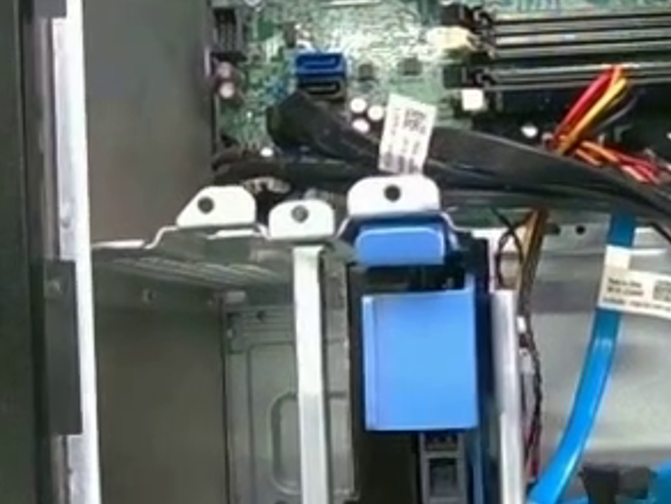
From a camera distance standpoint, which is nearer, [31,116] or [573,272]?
[31,116]

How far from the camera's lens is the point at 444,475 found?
0.174 m

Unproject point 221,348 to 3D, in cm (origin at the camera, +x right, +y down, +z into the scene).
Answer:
(-4.0, 3.5, 33.2)

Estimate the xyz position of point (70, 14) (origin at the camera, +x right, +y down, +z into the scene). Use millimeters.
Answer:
(-48, -43, 178)

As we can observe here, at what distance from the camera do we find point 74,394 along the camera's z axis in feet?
0.561

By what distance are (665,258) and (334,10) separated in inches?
5.57

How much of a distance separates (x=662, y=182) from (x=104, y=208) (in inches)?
5.81

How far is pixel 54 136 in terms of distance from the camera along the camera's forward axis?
17.6 centimetres

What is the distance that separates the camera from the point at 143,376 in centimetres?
25.1

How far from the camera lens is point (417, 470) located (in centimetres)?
17.4

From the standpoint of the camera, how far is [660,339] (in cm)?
31.2

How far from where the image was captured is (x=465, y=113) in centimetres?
30.7

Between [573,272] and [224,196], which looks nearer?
[224,196]

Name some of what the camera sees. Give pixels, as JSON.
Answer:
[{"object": "blue flat disk wire", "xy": [660, 479]}]

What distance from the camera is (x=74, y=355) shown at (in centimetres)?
17.2

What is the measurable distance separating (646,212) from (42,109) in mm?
157

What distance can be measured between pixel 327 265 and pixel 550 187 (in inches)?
3.39

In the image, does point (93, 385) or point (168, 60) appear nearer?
point (93, 385)
